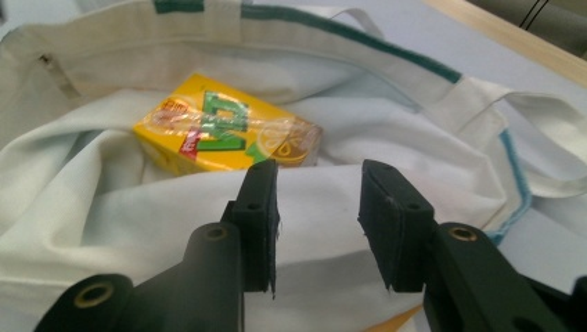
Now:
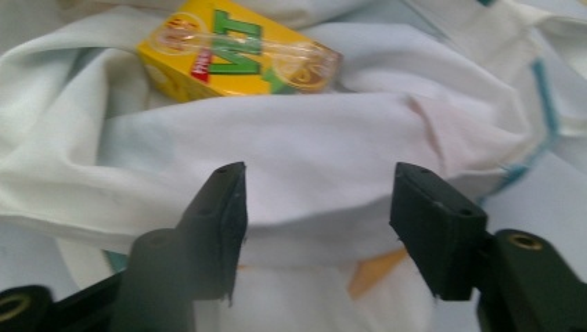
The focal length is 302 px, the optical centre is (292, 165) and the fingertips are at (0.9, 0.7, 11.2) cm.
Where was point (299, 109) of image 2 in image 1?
[279, 183]
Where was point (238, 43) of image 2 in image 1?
[225, 121]
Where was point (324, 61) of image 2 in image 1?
[304, 135]
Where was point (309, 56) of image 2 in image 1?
[290, 130]
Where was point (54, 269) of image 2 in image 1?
out of view
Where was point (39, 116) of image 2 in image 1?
[33, 198]
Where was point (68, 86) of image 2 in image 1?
[63, 168]
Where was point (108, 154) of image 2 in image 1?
[98, 229]
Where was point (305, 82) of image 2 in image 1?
[286, 155]
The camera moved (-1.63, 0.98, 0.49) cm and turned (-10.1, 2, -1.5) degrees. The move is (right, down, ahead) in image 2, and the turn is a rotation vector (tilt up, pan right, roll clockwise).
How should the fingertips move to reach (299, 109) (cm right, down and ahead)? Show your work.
Match in image 1: (279, 183)
Lens distortion: small
With the camera's turn undone = (279, 183) rotated by (10.1, -2, 1.5) degrees = (269, 129)
Parallax in x = 269 - 299 = -30 px
Pixels from centre = 269 - 292 = -23 px
Depth = (focal length * move right - pixels from centre * move ahead) / parallax = (302 * (-1.63) - (-23) * 0.49) / (-30) = (-492.26 - (-11.27)) / (-30) = -480.99 / (-30) = 16.0 cm
Right of the camera = (x - centre x) * depth / focal length = (299 - 292) * 16.0 / 302 = 0.4 cm
Down from the camera = (y - centre y) * depth / focal length = (109 - 165) * 16.0 / 302 = -3.0 cm
Offset = (right, down, depth) - fingertips = (0.4, -3.0, 16.0) - (0.9, 0.7, 11.2) = (-0.5, -3.7, 4.8) cm
Is that point where the fingertips would close? no
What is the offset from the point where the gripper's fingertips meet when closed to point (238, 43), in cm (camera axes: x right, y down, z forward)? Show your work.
Match in image 1: (225, 121)
Lens distortion: small
With the camera's turn undone = (225, 121) rotated by (10.1, -2, 1.5) degrees = (213, 62)
Parallax in x = 213 - 238 = -25 px
Pixels from centre = 213 - 292 = -79 px
Depth = (focal length * move right - pixels from centre * move ahead) / parallax = (302 * (-1.63) - (-79) * 0.49) / (-25) = (-492.26 - (-38.71)) / (-25) = -453.55 / (-25) = 18.1 cm
Right of the camera = (x - centre x) * depth / focal length = (238 - 292) * 18.1 / 302 = -3.2 cm
Down from the camera = (y - centre y) * depth / focal length = (43 - 165) * 18.1 / 302 = -7.3 cm
Offset = (right, down, depth) - fingertips = (-3.2, -7.3, 18.1) - (0.9, 0.7, 11.2) = (-4.1, -8.0, 6.9) cm
Is that point where the fingertips would close? no
